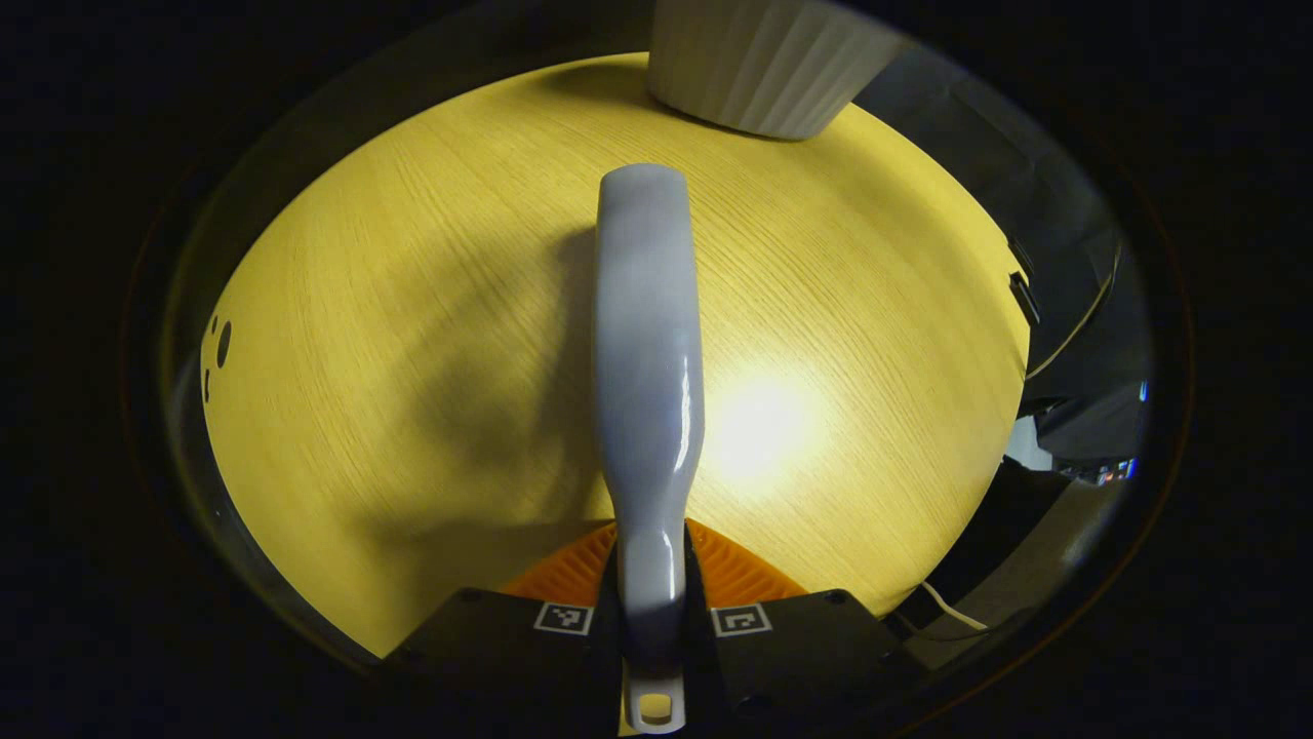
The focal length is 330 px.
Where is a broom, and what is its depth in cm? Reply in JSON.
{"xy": [645, 370], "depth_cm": 9.5}
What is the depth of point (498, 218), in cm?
14.2
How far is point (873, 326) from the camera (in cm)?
16.7
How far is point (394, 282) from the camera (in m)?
0.13
